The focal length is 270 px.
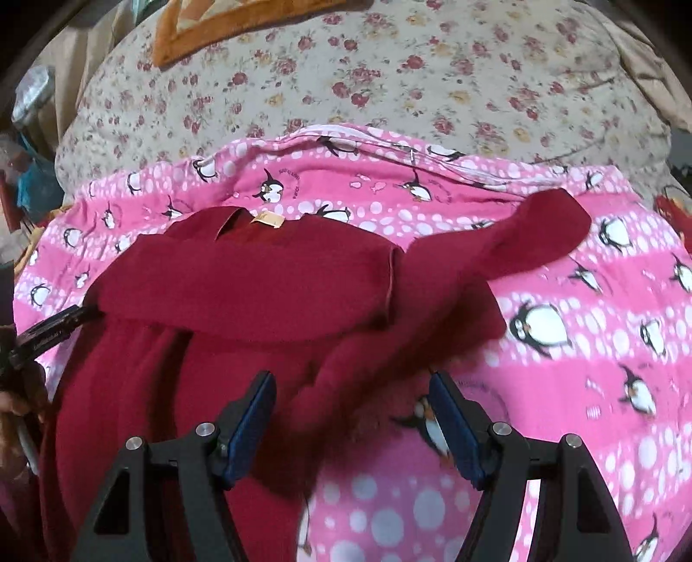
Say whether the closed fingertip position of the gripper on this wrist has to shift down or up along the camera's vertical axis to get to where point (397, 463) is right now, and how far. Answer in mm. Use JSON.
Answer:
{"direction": "down", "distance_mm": 46}

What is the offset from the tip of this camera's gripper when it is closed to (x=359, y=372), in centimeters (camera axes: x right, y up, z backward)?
(0.5, -0.1, -2.0)

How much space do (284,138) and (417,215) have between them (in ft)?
0.624

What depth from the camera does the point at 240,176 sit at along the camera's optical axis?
30.7cm

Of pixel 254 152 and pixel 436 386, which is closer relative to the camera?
pixel 436 386

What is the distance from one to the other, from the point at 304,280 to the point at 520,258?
0.197m

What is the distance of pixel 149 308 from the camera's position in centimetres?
19.1

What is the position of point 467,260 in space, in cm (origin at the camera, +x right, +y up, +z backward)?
(7.5, 2.9, -15.5)

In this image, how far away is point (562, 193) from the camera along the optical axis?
0.780 ft

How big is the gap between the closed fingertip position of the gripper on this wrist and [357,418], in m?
0.029

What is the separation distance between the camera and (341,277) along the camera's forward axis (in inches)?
7.84

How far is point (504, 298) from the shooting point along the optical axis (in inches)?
7.45

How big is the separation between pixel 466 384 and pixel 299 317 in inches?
4.69

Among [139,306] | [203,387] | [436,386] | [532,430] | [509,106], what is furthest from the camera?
[509,106]

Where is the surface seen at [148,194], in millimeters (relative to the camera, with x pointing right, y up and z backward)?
(-337, 189, -327)

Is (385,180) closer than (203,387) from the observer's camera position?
No

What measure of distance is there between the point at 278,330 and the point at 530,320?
187 mm

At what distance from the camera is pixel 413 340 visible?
159mm

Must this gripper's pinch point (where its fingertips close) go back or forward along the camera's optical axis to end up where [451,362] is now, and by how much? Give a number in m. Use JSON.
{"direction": "forward", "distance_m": 0.030}

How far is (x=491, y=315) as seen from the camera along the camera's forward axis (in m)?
0.168

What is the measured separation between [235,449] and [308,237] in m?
0.208

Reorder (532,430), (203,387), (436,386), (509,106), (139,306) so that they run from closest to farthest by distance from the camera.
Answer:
1. (436,386)
2. (532,430)
3. (203,387)
4. (139,306)
5. (509,106)

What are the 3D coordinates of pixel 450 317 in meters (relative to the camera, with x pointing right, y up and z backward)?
(0.070, -0.007, -0.172)

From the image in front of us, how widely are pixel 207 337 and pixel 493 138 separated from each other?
396 mm

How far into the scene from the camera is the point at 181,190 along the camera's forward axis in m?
0.320

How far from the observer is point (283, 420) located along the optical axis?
0.133m
